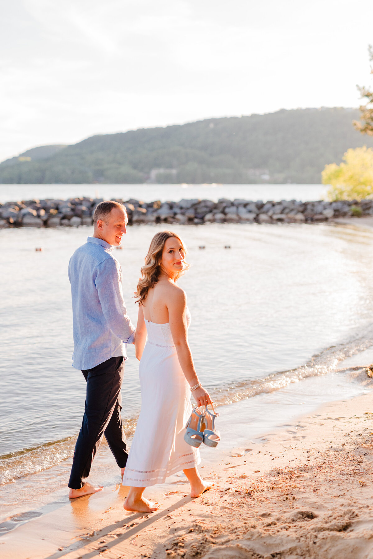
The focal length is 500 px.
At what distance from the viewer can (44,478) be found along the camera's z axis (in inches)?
173

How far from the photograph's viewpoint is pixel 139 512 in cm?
354

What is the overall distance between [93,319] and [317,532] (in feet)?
6.61

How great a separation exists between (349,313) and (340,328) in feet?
4.17

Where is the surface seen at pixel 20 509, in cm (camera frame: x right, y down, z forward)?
(-127, 177, 383)

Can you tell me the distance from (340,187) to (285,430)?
43.7m

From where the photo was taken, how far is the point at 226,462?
438cm

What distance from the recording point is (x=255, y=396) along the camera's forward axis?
20.6 feet

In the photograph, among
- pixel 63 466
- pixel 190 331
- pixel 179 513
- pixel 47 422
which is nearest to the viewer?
pixel 179 513

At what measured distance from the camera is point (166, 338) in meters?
3.39

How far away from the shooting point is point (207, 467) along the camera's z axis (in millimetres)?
4305

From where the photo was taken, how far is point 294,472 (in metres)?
3.80

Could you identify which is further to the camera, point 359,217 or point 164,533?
point 359,217

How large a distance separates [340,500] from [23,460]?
3.02 metres

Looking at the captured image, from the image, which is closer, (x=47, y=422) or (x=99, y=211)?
(x=99, y=211)

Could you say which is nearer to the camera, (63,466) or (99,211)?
(99,211)

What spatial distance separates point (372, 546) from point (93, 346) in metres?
2.14

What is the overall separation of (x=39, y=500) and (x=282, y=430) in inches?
93.5

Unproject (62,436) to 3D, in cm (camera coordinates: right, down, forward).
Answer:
(-132, 166, 526)

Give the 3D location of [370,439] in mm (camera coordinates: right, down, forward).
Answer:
(1548, 1349, 4188)

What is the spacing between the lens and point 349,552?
8.25 ft

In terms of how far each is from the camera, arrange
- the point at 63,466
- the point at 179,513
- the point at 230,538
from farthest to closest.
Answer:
the point at 63,466 → the point at 179,513 → the point at 230,538

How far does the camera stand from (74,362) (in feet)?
12.1
